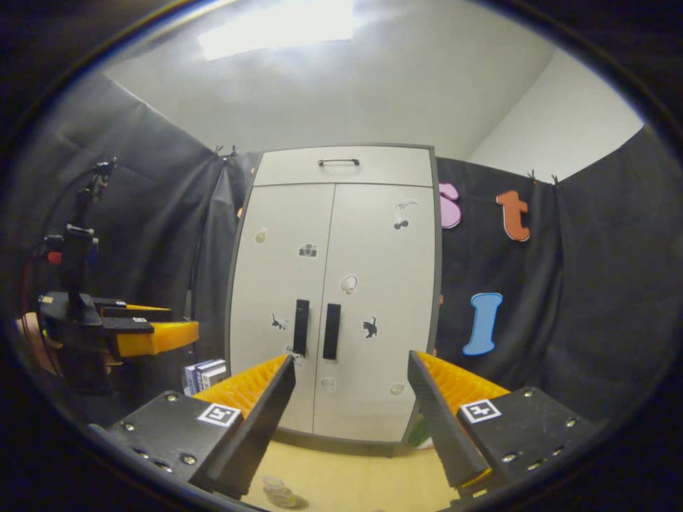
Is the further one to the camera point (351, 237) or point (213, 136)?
point (213, 136)

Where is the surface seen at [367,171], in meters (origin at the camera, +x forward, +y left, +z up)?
(0.581, -0.069, 0.262)

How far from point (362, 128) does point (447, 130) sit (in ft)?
3.050

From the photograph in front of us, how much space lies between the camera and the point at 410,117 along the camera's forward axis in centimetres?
184.5

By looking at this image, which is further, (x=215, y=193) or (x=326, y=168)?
(x=215, y=193)

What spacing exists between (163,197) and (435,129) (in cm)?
246.9

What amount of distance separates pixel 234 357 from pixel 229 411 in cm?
55.2

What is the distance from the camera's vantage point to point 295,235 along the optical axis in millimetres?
552

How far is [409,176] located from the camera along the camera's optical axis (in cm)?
56.4

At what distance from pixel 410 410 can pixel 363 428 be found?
13.0 cm

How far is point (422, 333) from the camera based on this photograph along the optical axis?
45.8 cm

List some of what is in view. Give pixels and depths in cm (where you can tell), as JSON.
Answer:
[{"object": "pale cabinet", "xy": [334, 299], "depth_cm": 49.9}, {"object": "clear bottle", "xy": [277, 489]}]

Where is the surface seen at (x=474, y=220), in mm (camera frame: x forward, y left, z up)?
(860, -575, 178)

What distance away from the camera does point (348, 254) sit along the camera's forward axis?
0.522 meters

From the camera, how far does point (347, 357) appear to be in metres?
0.462

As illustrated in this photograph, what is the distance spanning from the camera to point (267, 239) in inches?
22.00

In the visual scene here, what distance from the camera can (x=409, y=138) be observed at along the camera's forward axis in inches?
85.56
